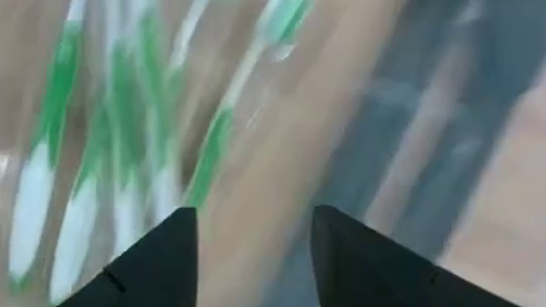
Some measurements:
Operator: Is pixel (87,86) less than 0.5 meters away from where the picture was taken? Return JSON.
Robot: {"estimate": true}
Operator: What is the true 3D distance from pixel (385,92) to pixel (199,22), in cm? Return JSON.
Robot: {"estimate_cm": 10.3}
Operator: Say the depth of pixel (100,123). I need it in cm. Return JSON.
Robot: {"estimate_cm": 21.3}
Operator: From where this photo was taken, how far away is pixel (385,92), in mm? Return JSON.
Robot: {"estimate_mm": 264}
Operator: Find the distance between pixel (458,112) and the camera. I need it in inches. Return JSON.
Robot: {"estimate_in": 10.9}
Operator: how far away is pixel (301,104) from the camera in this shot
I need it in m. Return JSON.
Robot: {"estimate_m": 0.250}
